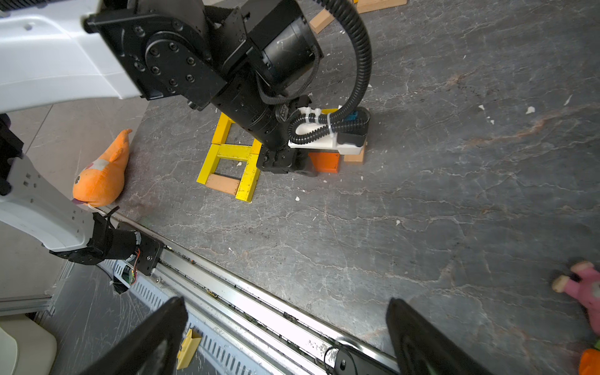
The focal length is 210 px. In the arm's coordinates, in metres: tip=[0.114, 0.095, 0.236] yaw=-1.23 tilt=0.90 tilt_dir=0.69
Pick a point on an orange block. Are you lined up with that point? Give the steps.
Orange block: at (326, 160)
Where the gripper would land if it went straight down: (357, 285)
Error right in the image ≈ -0.028 m
Error up in the image ≈ 0.178 m
Image right, in the arm's axes = (cos(yaw), sin(yaw)) = (cos(-1.23), sin(-1.23)) = (0.334, -0.942)
Image up, in the arm's axes = (-sin(yaw), cos(yaw)) = (0.942, 0.334)
Move = error right × image right + error up × image up = -0.028 × (0.334, -0.942) + 0.178 × (0.942, 0.334) = (0.158, 0.086) m
New position = tip + move = (0.114, 0.095) + (0.158, 0.086) = (0.272, 0.181) m
Length of the move = √(0.158² + 0.086²) = 0.180 m
Lined up (within 0.02 m)? 0.180 ≥ 0.02, so no
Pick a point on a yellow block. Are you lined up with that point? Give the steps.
Yellow block: at (244, 194)
Where the gripper would land if it went straight down: (357, 285)
Error right in the image ≈ -0.190 m
Error up in the image ≈ 0.146 m
Image right, in the arm's axes = (cos(yaw), sin(yaw)) = (cos(-1.23), sin(-1.23)) = (0.334, -0.942)
Image up, in the arm's axes = (-sin(yaw), cos(yaw)) = (0.942, 0.334)
Move = error right × image right + error up × image up = -0.190 × (0.334, -0.942) + 0.146 × (0.942, 0.334) = (0.074, 0.228) m
New position = tip + move = (0.114, 0.095) + (0.074, 0.228) = (0.188, 0.323) m
Length of the move = √(0.074² + 0.228²) = 0.240 m
Lined up (within 0.02 m)? 0.240 ≥ 0.02, so no
